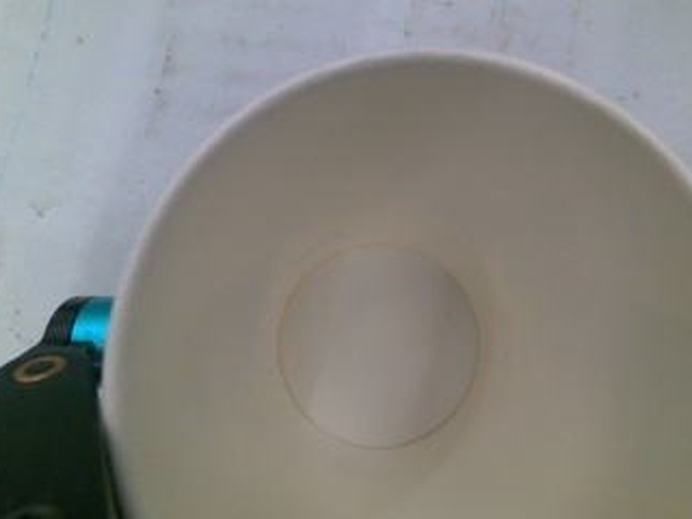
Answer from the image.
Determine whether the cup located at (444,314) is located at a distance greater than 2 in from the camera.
Yes.
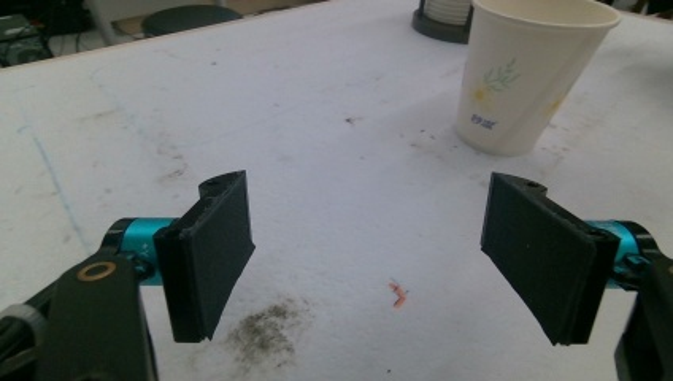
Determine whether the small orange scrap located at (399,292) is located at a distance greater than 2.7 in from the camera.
Yes.
